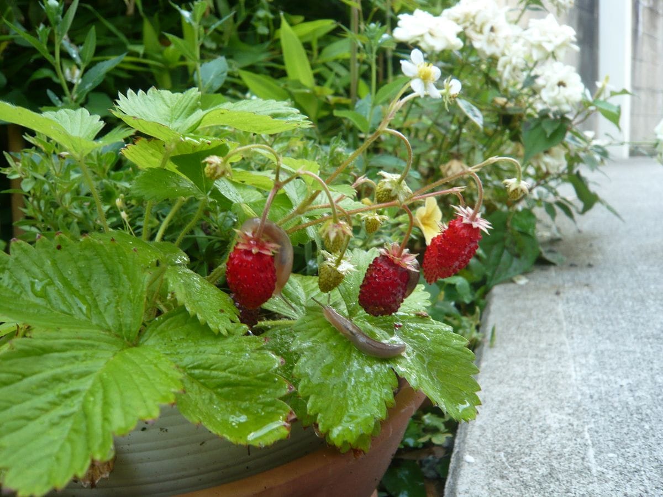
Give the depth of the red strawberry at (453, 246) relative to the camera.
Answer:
21 centimetres
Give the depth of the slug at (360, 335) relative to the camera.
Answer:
21 centimetres
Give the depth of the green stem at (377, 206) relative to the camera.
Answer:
21 centimetres
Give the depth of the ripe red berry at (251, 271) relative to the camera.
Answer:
19 centimetres
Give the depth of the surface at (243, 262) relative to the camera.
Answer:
19 centimetres
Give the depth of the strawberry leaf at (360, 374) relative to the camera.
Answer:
21 centimetres
